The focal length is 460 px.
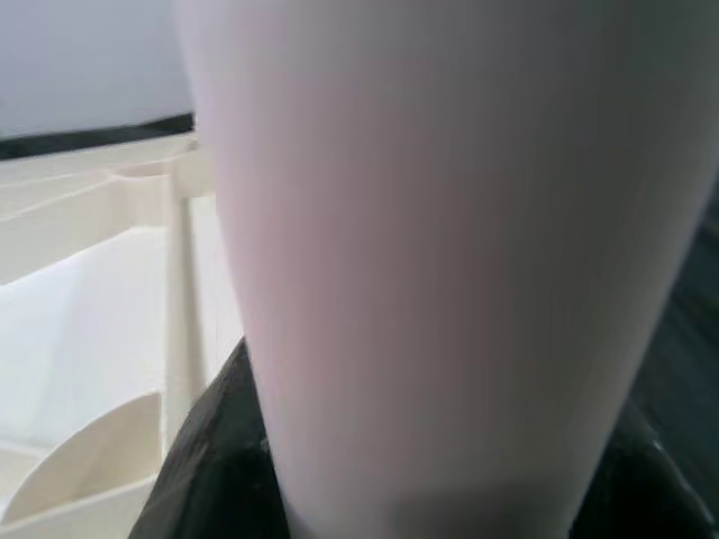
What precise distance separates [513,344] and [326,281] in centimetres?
2.3

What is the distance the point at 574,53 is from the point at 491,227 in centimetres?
1.8

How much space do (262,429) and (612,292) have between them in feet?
0.16

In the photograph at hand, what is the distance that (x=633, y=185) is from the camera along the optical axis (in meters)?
0.05

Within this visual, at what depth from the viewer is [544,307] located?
0.168 ft

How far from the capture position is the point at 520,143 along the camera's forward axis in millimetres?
44

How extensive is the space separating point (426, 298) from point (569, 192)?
0.02 meters

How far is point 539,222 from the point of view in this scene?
0.05m

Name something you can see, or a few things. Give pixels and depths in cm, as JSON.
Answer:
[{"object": "leg", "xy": [449, 258], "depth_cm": 4.9}]

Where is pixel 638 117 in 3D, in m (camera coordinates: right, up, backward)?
(0.027, 0.014, -0.044)

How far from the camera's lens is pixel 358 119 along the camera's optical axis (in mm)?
46

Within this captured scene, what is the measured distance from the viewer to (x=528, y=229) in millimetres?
47

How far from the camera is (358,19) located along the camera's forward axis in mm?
42

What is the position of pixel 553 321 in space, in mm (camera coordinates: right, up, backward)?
(22, -7, -52)

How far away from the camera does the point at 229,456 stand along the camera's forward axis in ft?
0.19
